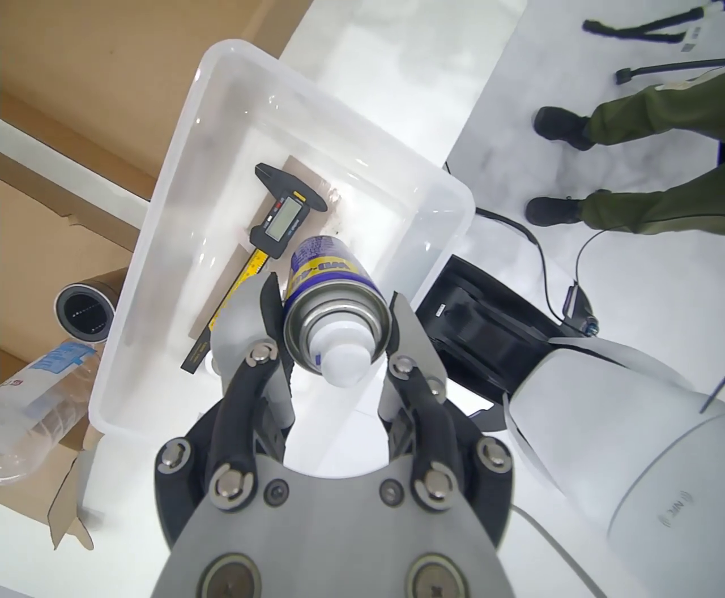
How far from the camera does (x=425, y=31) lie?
23.3 centimetres

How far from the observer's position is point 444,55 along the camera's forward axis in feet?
0.792

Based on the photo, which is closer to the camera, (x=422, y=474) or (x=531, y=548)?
(x=422, y=474)

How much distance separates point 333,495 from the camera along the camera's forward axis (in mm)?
59

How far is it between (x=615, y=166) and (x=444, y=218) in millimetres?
1388

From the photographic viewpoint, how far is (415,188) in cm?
27.1

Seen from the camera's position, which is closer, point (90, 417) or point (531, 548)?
point (90, 417)

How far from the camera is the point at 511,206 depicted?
1025 mm

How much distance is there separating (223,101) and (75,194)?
188 millimetres

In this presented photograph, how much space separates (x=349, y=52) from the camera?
232 mm

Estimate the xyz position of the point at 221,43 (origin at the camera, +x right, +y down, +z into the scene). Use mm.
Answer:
(-70, -148, 145)

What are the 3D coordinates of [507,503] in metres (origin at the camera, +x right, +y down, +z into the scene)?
(0.040, 0.049, 0.063)

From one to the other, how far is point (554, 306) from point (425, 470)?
0.928m

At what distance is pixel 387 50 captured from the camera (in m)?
0.235

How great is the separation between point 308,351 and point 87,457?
428 mm

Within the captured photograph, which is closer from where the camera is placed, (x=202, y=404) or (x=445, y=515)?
(x=445, y=515)

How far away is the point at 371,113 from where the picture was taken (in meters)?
0.250

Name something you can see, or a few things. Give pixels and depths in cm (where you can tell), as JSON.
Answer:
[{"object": "black tube", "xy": [85, 312], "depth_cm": 20.9}, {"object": "clear rectangular plastic bin", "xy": [352, 127]}, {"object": "blue-and-yellow-labelled metal spray can", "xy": [322, 267], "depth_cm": 12.0}, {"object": "black digital caliper", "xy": [282, 220], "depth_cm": 25.2}, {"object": "clear plastic bottle", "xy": [40, 396]}]
